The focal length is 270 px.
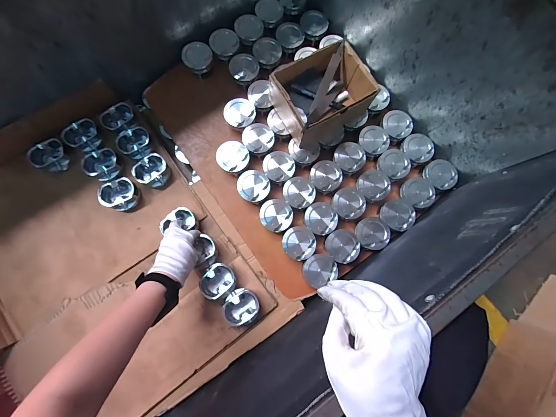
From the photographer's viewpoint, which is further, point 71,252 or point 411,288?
point 71,252

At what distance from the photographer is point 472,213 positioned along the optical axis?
43.2cm

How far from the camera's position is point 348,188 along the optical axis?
2.070 feet

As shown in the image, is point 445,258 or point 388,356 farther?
point 445,258

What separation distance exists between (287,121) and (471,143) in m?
0.40

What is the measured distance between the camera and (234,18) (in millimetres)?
688

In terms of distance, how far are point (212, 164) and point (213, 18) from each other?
1.167 ft

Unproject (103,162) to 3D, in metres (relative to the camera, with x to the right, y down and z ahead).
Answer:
(-0.418, -0.110, 0.640)

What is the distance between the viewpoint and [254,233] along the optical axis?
2.103ft

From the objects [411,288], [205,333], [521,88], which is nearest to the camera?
[411,288]

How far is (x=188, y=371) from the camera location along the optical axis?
572 mm

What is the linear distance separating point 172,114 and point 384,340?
2.248 ft

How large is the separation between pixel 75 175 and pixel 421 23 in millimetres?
822

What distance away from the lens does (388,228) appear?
0.61m

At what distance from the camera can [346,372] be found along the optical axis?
234 mm

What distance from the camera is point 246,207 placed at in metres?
0.65

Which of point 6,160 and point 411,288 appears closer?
point 411,288

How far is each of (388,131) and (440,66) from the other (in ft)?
0.55

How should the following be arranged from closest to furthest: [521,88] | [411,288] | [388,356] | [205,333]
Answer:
[388,356], [411,288], [521,88], [205,333]

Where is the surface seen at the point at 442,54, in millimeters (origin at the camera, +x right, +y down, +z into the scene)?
(309, -289, 501)

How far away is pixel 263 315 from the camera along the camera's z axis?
0.61 metres

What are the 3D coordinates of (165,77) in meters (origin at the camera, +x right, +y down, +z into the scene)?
(-0.291, -0.341, 0.695)

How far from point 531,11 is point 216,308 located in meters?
0.73
